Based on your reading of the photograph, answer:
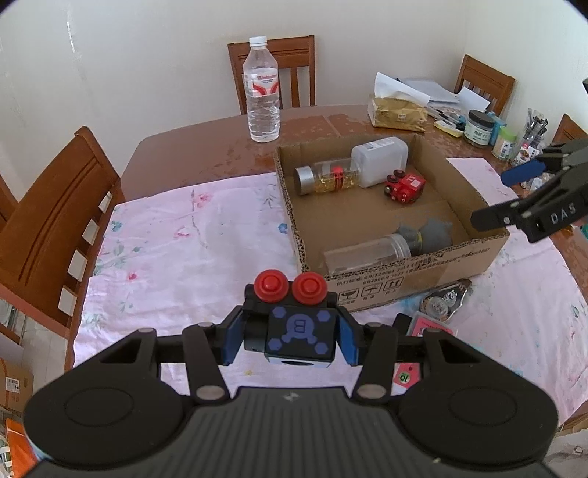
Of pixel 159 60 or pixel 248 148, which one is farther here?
pixel 159 60

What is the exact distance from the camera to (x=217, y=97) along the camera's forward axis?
114.1 centimetres

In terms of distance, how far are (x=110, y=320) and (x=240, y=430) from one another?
322mm

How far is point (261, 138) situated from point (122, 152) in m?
1.122

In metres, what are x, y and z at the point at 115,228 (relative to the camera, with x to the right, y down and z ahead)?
(-0.292, -0.031, 0.388)

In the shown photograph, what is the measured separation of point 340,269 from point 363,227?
0.116 meters

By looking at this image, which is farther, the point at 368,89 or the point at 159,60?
the point at 368,89

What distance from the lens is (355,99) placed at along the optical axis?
127.7cm

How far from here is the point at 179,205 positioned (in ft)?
1.336

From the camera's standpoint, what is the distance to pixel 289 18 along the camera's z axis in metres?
0.905

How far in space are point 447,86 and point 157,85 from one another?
5.291ft

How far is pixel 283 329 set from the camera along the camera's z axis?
13.0 cm

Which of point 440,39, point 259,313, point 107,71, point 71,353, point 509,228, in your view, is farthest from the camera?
point 440,39

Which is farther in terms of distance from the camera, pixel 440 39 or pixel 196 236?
pixel 440 39

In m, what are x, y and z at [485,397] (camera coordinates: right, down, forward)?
(0.049, 0.037, 0.048)

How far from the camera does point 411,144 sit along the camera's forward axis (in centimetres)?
41.7

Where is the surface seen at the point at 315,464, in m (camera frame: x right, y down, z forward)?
(0.004, 0.039, 0.038)

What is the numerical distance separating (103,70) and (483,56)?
6.339ft

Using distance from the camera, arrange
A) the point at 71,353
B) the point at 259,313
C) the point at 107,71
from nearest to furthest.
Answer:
1. the point at 259,313
2. the point at 71,353
3. the point at 107,71

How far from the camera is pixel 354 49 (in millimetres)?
1065

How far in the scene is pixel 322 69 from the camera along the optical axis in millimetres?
1128

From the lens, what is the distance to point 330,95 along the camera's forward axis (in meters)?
1.240

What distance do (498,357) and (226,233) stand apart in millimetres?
382
